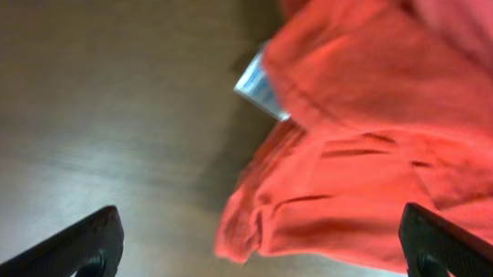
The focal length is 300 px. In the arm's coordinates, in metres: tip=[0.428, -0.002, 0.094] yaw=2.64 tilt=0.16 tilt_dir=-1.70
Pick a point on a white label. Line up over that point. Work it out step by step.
White label: pixel (262, 87)
Spot straight below the gripper: (271, 119)
Error right in the picture ~ -0.005 m
Error up in the picture ~ 0.024 m
Picture right, in the arm's axes = (cos(yaw), sin(yaw)) = (cos(2.64), sin(2.64)) = (-0.877, 0.481)
Picture up, in the arm's axes = (-sin(yaw), cos(yaw)) = (-0.481, -0.877)
Move = error right * picture right + error up * picture up = -0.005 * (-0.877, 0.481) + 0.024 * (-0.481, -0.877) = (-0.007, -0.023) m
New position = tip + move = (0.428, -0.002) + (-0.007, -0.023) = (0.421, -0.025) m
Length of the move = sqrt((-0.007)**2 + (-0.023)**2) = 0.024 m
Already lined up (within 0.02 m)? 0.024 >= 0.02, so no
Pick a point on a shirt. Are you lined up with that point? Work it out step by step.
Shirt: pixel (354, 178)
Spot straight below the gripper: (271, 119)
Error right in the picture ~ 0.057 m
Error up in the picture ~ -0.039 m
Picture right, in the arm's axes = (cos(yaw), sin(yaw)) = (cos(2.64), sin(2.64)) = (-0.877, 0.481)
Picture up, in the arm's axes = (-sin(yaw), cos(yaw)) = (-0.481, -0.877)
Move = error right * picture right + error up * picture up = 0.057 * (-0.877, 0.481) + (-0.039) * (-0.481, -0.877) = (-0.031, 0.062) m
New position = tip + move = (0.428, -0.002) + (-0.031, 0.062) = (0.397, 0.060) m
Length of the move = sqrt((-0.031)**2 + 0.062**2) = 0.069 m
Lined up (within 0.02 m)? 0.069 >= 0.02, so no
